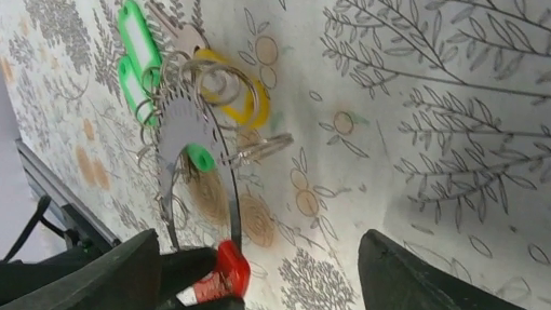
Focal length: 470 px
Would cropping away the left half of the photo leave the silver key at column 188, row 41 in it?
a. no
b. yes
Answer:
a
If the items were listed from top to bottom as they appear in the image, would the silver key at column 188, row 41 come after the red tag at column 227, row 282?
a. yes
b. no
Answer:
b
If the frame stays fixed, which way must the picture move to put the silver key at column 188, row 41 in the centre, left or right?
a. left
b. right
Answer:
b
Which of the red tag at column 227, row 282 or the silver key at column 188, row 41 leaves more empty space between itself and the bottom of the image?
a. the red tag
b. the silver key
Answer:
b
